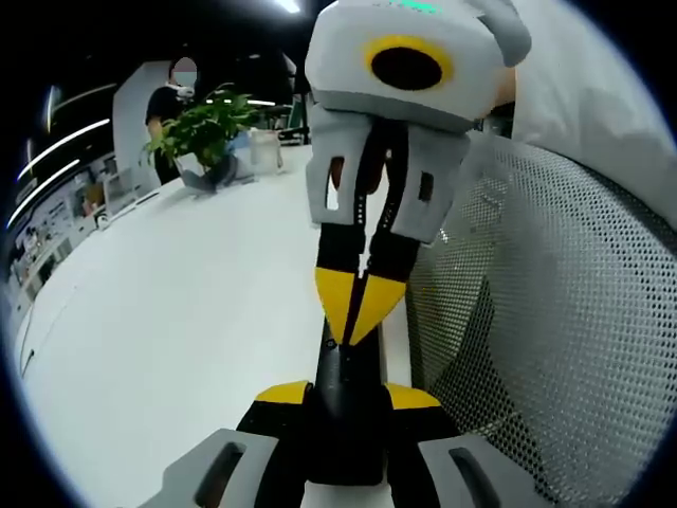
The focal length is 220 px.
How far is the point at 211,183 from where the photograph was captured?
1.575ft

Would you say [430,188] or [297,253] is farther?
[297,253]

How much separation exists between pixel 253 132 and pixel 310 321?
58.7 centimetres

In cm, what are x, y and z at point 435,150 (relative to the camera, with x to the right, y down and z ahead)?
(4.1, -6.0, 9.1)

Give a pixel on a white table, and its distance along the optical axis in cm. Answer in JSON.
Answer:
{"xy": [169, 318], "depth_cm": 16.1}

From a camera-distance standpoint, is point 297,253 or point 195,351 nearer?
point 195,351

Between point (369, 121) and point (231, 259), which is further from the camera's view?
point (231, 259)

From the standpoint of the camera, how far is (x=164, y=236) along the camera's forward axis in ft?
0.99

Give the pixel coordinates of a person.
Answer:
(167,101)

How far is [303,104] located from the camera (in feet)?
4.39

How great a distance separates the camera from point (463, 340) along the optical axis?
159 millimetres

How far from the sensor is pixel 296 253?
0.25 meters

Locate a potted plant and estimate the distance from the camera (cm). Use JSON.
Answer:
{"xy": [206, 127], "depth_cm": 41.5}

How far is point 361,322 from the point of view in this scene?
0.395 feet

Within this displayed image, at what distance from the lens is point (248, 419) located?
0.07 meters

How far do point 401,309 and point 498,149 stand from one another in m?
0.18

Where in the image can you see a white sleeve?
(592, 95)

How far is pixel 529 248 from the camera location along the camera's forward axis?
124mm

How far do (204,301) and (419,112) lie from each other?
223mm

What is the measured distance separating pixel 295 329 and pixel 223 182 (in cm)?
55.3

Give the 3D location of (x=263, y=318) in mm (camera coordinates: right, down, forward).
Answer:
(-71, 36, 171)
